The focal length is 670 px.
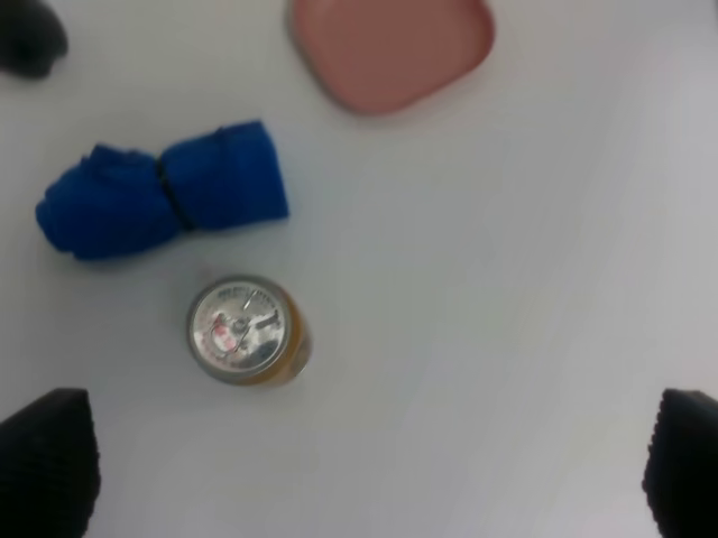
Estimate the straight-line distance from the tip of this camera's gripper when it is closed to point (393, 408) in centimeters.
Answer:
33.6

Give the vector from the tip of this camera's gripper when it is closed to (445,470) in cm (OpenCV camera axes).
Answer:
(5.3, 9.6, 31.9)

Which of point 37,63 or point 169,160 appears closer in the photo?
point 169,160

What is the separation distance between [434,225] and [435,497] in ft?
0.601

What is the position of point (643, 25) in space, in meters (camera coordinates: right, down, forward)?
(0.217, -0.188, 0.517)

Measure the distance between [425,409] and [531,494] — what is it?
8.4 centimetres

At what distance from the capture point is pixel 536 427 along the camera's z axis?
17.41 inches

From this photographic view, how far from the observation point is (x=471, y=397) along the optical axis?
0.449 metres

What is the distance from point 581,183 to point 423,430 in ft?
0.684

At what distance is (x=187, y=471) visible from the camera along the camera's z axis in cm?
44.6

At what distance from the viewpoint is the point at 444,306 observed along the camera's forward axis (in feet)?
1.527

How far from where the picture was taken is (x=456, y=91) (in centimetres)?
50.9

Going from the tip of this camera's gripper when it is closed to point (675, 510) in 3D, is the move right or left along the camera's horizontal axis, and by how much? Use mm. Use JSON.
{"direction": "right", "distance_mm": 49}

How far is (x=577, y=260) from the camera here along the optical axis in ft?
1.543

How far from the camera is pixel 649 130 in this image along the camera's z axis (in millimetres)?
494

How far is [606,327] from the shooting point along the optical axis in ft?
1.499

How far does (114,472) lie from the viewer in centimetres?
44.8

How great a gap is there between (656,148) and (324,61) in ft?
0.824

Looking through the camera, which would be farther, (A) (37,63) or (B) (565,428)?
(A) (37,63)

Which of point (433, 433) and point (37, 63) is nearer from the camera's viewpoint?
point (433, 433)

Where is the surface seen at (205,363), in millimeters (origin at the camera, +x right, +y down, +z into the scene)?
(-84, 50, 376)

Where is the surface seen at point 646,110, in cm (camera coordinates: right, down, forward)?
(21.2, -11.9, 49.8)

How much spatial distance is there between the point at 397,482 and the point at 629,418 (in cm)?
15.6

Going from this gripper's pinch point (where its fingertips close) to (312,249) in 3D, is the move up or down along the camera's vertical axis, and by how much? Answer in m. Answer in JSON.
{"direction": "up", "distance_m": 0.048}

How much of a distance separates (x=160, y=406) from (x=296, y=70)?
26.7 cm
